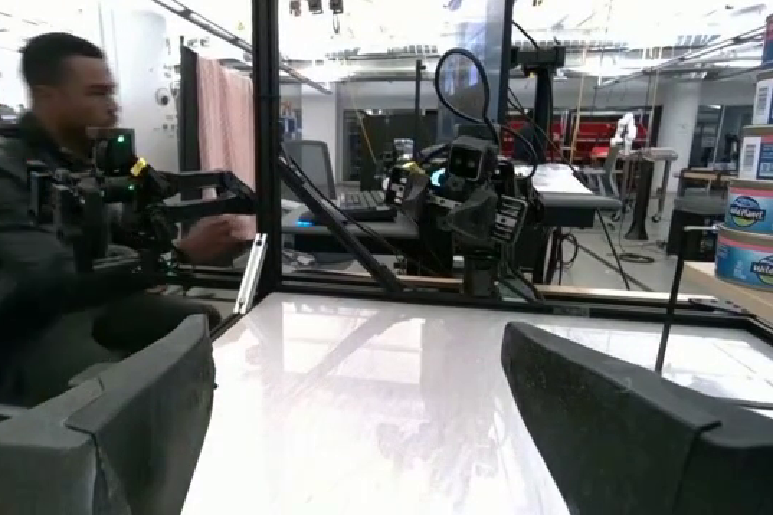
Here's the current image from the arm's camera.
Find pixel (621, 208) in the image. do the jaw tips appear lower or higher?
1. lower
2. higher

1

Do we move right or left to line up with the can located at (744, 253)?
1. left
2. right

2

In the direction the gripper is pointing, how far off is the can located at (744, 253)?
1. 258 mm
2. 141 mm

1

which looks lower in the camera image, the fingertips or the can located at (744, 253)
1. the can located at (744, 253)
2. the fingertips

2

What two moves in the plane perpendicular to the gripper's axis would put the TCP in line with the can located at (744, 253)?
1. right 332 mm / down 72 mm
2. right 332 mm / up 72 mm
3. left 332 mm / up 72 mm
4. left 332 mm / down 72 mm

1

